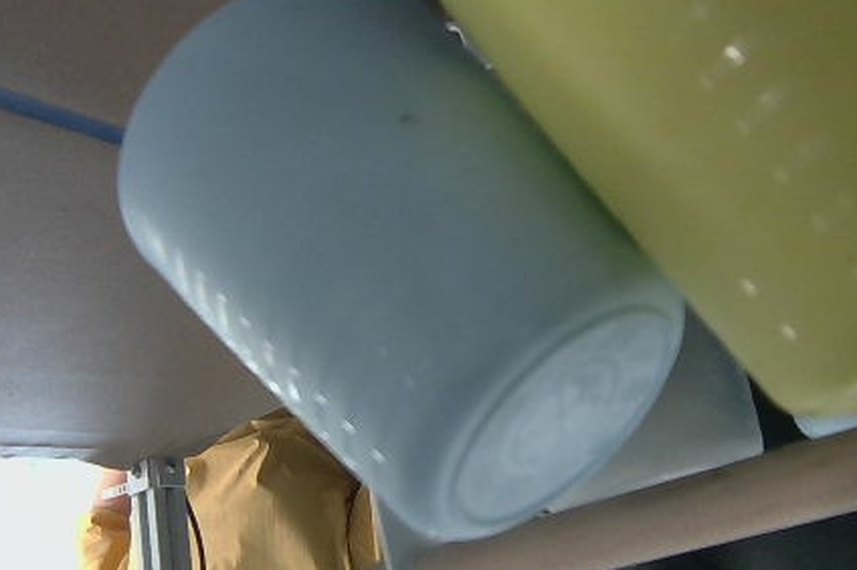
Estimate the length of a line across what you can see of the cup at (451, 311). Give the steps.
True span: about 10.1 cm
Edge pixels: (194, 30), (592, 465)
Apparent span = sqrt((592 - 194)^2 + (465 - 30)^2) = 590 px
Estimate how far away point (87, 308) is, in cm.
45.5
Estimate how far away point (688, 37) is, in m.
0.10
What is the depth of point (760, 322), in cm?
11.1
